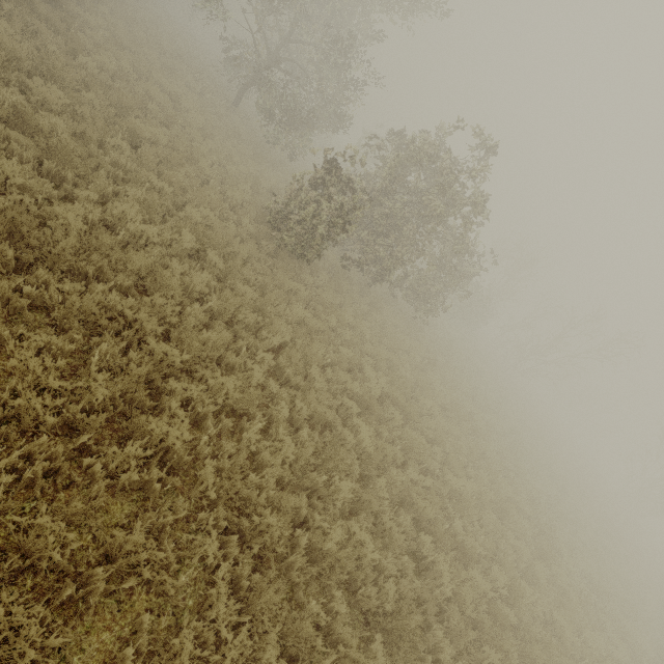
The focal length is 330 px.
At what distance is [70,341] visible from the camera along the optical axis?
4547 millimetres

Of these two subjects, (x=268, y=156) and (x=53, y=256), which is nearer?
(x=53, y=256)

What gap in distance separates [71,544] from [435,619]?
19.2ft

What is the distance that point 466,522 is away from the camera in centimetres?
862

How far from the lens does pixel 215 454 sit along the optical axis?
5059 mm

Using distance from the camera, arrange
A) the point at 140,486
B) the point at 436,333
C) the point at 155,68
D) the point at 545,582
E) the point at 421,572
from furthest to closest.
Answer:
1. the point at 436,333
2. the point at 155,68
3. the point at 545,582
4. the point at 421,572
5. the point at 140,486

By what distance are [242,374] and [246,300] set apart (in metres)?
2.22

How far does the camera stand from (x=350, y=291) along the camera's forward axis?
46.5 ft

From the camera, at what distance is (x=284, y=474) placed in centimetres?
528

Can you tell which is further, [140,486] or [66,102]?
[66,102]

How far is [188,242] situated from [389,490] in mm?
7269

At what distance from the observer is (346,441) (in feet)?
23.4

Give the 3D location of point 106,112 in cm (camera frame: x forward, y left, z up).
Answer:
(870, 591, 575)

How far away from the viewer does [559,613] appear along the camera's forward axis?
28.6 feet

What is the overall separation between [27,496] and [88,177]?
20.7 ft

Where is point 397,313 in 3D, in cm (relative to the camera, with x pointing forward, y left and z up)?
(1733, -344, 95)

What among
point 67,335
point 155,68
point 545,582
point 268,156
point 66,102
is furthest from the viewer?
point 268,156

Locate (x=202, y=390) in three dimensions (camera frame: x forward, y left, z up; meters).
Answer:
(5.39, 2.10, -0.95)

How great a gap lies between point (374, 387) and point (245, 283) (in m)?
4.52

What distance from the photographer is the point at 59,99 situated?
774 cm

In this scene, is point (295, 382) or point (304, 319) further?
point (304, 319)

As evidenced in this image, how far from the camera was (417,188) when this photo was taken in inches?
518
